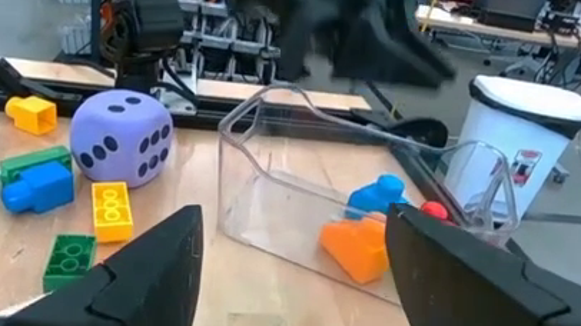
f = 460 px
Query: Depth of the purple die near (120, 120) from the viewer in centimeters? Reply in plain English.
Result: The depth is 44.8 centimetres.
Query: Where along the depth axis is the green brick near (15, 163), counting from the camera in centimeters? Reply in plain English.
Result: That's 43.6 centimetres.
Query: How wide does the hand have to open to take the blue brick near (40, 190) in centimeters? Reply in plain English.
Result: Around 4.3 centimetres across.
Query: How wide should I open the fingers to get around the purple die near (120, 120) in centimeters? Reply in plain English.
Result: I'd say 10.3 centimetres.
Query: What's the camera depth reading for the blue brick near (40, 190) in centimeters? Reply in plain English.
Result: About 41.8 centimetres.
